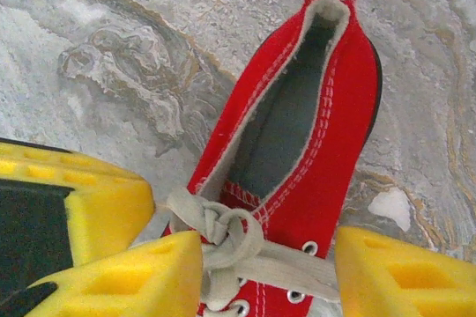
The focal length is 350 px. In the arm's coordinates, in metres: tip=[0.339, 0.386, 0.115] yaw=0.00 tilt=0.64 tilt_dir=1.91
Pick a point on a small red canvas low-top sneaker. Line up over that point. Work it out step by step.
Small red canvas low-top sneaker: at (264, 195)
Spot straight below the gripper: (294, 222)
Offset right in the picture ~ -0.011 m
Offset up in the picture ~ 0.010 m
Picture right, in the arm's axes = (cos(yaw), sin(yaw)) = (cos(0.00), sin(0.00)) = (1.000, 0.000)
Picture up, in the arm's axes = (-sin(yaw), cos(yaw)) = (0.000, 1.000)
Move = offset right * picture right + offset up * picture up = -0.011 * (1.000, 0.000) + 0.010 * (0.000, 1.000) = (-0.011, 0.010) m
New position = tip + move = (0.339, 0.386) + (-0.011, 0.010) = (0.328, 0.396) m
Length of the move = sqrt((-0.011)**2 + 0.010**2) = 0.015 m
Already lined up (within 0.02 m)? 0.015 < 0.02, so yes
